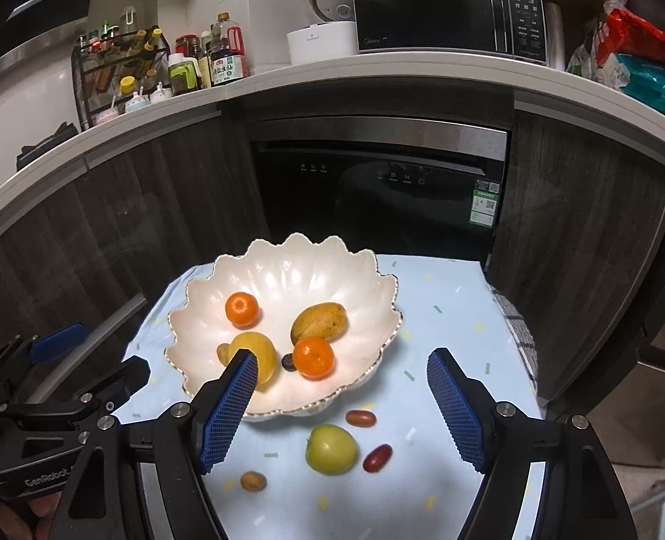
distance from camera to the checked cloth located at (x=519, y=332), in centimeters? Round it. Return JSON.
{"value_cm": 31}
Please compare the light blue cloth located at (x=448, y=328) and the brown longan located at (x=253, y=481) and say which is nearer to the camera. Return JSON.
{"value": "brown longan"}
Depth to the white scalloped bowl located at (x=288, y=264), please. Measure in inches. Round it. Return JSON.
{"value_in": 17}
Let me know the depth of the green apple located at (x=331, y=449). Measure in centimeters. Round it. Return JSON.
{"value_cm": 20}
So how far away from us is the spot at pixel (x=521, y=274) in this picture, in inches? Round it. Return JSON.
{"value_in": 18}
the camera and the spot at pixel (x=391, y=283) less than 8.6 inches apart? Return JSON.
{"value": false}
